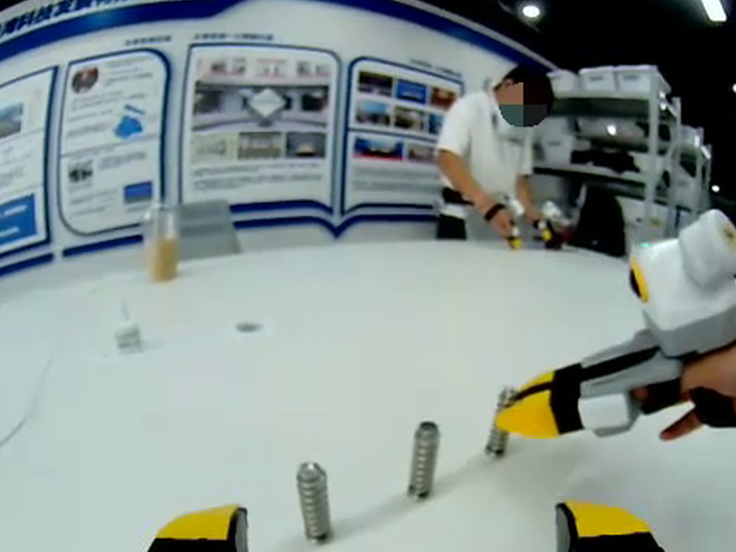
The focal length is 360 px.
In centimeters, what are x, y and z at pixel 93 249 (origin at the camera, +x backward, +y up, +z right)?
(-167.8, 23.2, -158.9)

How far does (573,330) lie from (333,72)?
2.194 metres

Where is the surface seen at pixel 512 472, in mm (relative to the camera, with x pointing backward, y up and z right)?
(-222, -140, 105)

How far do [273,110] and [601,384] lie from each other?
88.06 inches

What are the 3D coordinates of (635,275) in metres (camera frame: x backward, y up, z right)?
(-0.176, 0.007, 0.159)

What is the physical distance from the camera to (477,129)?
4.643 feet

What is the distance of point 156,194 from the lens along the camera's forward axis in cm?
180.3

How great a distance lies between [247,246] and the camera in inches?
85.06

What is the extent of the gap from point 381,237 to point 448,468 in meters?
2.399

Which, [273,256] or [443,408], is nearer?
[443,408]

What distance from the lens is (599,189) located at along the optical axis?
218.5 cm

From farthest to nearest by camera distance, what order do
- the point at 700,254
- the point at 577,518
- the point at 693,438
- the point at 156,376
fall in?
the point at 156,376, the point at 693,438, the point at 700,254, the point at 577,518

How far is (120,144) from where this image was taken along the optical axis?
1620 millimetres

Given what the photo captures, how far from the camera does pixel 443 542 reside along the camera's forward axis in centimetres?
16.6

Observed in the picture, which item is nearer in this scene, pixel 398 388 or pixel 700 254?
pixel 700 254

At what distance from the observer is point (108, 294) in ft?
2.190

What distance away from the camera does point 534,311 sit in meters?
0.597

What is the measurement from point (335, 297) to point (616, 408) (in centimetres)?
51.1

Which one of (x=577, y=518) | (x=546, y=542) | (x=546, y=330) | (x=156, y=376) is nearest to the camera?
(x=577, y=518)

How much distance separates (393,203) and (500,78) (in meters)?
1.573

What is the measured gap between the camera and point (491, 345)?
44.8 cm

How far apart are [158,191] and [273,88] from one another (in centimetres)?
89.0

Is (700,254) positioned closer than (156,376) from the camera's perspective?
Yes
